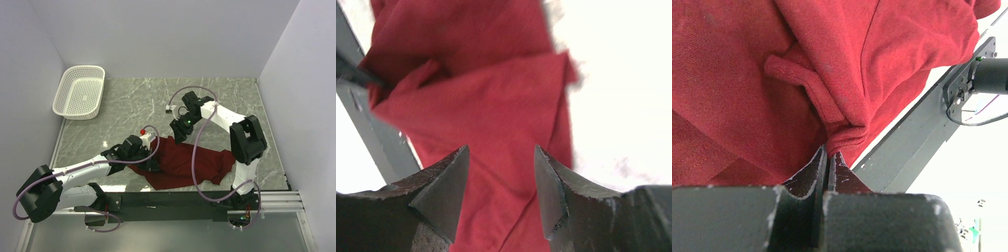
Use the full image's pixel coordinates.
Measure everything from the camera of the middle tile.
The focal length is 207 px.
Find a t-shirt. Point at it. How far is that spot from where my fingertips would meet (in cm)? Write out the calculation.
Where the fingertips would meet: at (500, 150), depth ≈ 14.9 cm
T-shirt: at (493, 105), depth ≈ 19.8 cm
Ahead = object depth − fingertip depth = 19.8 − 14.9 = 4.9 cm
Right of the fingertips ≈ -0.8 cm
Down from the fingertips ≈ -3.7 cm
Total distance = √(ahead² + right² + down²) = √(4.9² + (-0.8)² + (-3.7)²) = 6.2 cm
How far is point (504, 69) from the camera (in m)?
0.18
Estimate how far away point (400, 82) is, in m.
0.21
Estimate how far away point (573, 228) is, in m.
0.06
